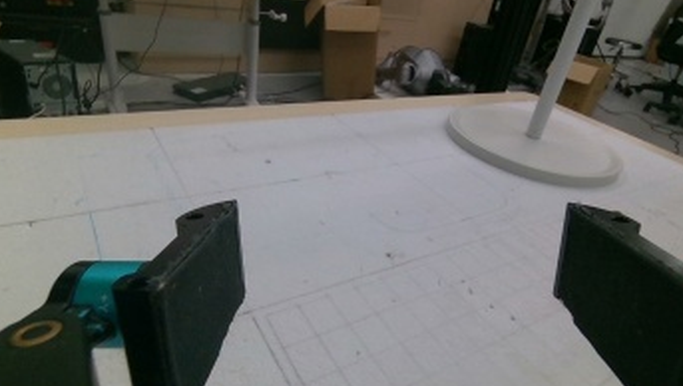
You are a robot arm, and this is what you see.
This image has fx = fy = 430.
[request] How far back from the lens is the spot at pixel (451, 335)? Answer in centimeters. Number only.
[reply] 24.4
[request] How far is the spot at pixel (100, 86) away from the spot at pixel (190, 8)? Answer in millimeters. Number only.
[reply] 573
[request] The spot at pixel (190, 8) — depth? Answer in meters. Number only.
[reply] 2.194
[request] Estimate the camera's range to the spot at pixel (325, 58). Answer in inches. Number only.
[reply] 93.1
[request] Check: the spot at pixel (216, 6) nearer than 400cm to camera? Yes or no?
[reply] yes
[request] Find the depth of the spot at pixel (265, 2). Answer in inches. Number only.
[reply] 97.5
